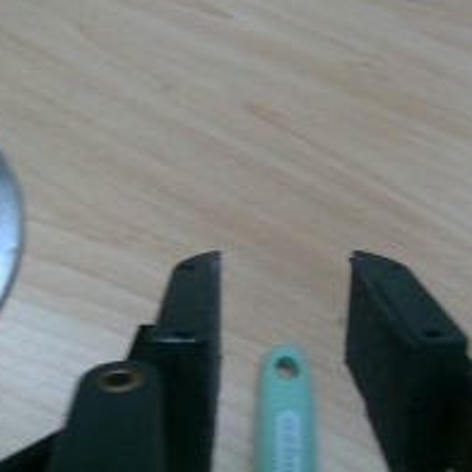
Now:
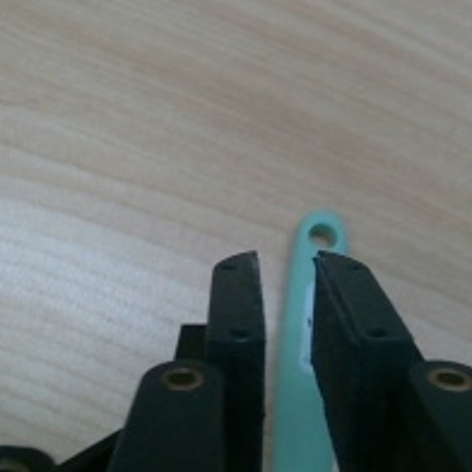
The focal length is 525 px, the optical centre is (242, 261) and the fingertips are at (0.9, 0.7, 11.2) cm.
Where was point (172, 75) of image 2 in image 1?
[236, 227]
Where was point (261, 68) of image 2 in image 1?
[311, 227]
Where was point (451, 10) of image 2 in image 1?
[467, 192]
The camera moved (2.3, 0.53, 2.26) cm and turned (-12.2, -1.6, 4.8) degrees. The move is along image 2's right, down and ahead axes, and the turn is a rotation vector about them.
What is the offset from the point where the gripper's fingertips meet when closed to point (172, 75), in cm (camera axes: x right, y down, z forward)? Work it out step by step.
Same point in image 1: (236, 227)
Lens distortion: small
Without the rotation = (236, 227) rotated by (12.2, 1.6, -4.8) degrees = (243, 112)
Disparity in x = 243 − 172 = 71 px
Pixels from centre = 243 − 242 = 1 px
Depth = (focal length × move right − pixels from centre × move ahead) ÷ disparity = (525 × 2.3 − 1 × 2.26) ÷ 71 = (1207.5 − 2.26) ÷ 71 = 1205.24 ÷ 71 = 17.0 cm
Right of the camera = (x − centre x) × depth ÷ focal length = (172 − 242) × 17.0 ÷ 525 = -2.3 cm
Down from the camera = (y − centre y) × depth ÷ focal length = (75 − 261) × 17.0 ÷ 525 = -6.0 cm
From the fingertips = (right, down, depth) − fingertips = (-2.3, -6.0, 17.0) − (0.9, 0.7, 11.2) = (-3.2, -6.7, 5.8) cm
Would the fingertips close on that exact spot? no
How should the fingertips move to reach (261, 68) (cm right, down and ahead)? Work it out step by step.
Same point in image 1: (311, 227)
Lens distortion: small
Without the rotation = (311, 227) rotated by (12.2, 1.6, -4.8) degrees = (321, 104)
Disparity in x = 321 − 261 = 60 px
Pixels from centre = 321 − 242 = 79 px
Depth = (focal length × move right − pixels from centre × move ahead) ÷ disparity = (525 × 2.3 − 79 × 2.26) ÷ 60 = (1207.5 − 178.54) ÷ 60 = 1028.96 ÷ 60 = 17.1 cm
Right of the camera = (x − centre x) × depth ÷ focal length = (261 − 242) × 17.1 ÷ 525 = 0.6 cm
Down from the camera = (y − centre y) × depth ÷ focal length = (68 − 261) × 17.1 ÷ 525 = -6.3 cm
From the fingertips = (right, down, depth) − fingertips = (0.6, -6.3, 17.1) − (0.9, 0.7, 11.2) = (-0.3, -7.0, 5.9) cm
Would the fingertips close on that exact spot? no
